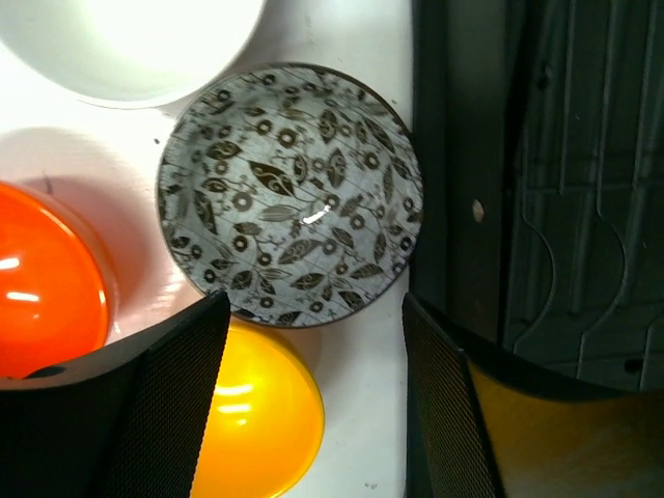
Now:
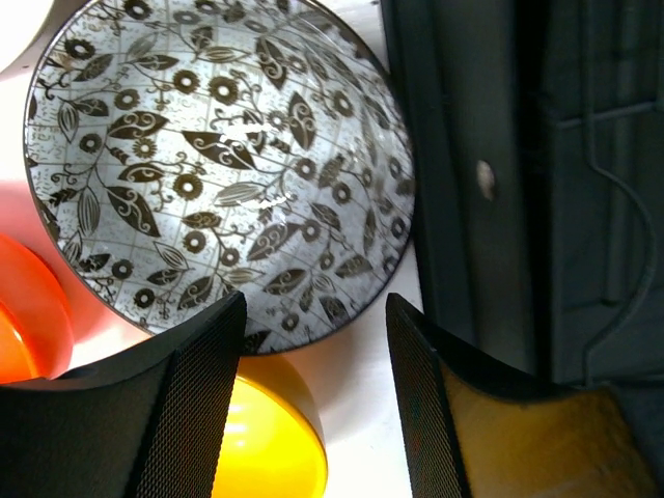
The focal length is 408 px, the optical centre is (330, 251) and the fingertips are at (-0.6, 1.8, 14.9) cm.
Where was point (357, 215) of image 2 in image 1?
[368, 237]
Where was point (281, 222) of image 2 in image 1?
[307, 238]
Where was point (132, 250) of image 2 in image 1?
[201, 239]
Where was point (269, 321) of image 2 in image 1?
[298, 305]
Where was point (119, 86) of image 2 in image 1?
[226, 122]
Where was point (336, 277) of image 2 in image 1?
[351, 279]
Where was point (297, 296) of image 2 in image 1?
[318, 291]
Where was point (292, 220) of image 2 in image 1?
[315, 238]
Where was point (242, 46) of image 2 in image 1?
[312, 112]
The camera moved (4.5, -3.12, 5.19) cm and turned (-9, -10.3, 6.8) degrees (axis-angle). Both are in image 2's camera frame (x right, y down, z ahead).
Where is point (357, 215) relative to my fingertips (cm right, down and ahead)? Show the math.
Match in image 1: (368, 237)
Lens distortion: small
With the camera's turn undone = (368, 237) rotated by (9, 10.3, -6.8) degrees = (440, 161)
Shift in x = 440 - 357 = 83 px
Pixels from centre = 440 - 330 = 110 px
Depth = (focal length * move right - pixels from centre * move ahead) / shift = (408 * 4.5 - 110 * 5.19) / 83 = (1836 - 570.9) / 83 = 1265.1 / 83 = 15.2 cm
Right of the camera = (x - centre x) * depth / focal length = (357 - 330) * 15.2 / 408 = 1.0 cm
Down from the camera = (y - centre y) * depth / focal length = (215 - 251) * 15.2 / 408 = -1.3 cm
Offset = (right, down, depth) - fingertips = (1.0, -1.3, 15.2) - (-0.6, 1.8, 14.9) = (1.6, -3.1, 0.3) cm
Between the fingers? no
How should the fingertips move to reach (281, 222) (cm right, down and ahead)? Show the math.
Match in image 1: (307, 238)
Lens distortion: small
With the camera's turn undone = (307, 238) rotated by (9, 10.3, -6.8) degrees = (376, 171)
Shift in x = 376 - 281 = 95 px
Pixels from centre = 376 - 330 = 46 px
Depth = (focal length * move right - pixels from centre * move ahead) / shift = (408 * 4.5 - 46 * 5.19) / 95 = (1836 - 238.74) / 95 = 1597.26 / 95 = 16.8 cm
Right of the camera = (x - centre x) * depth / focal length = (281 - 330) * 16.8 / 408 = -2.0 cm
Down from the camera = (y - centre y) * depth / focal length = (222 - 251) * 16.8 / 408 = -1.2 cm
Offset = (right, down, depth) - fingertips = (-2.0, -1.2, 16.8) - (-0.6, 1.8, 14.9) = (-1.4, -3.0, 1.9) cm
Between the fingers? no
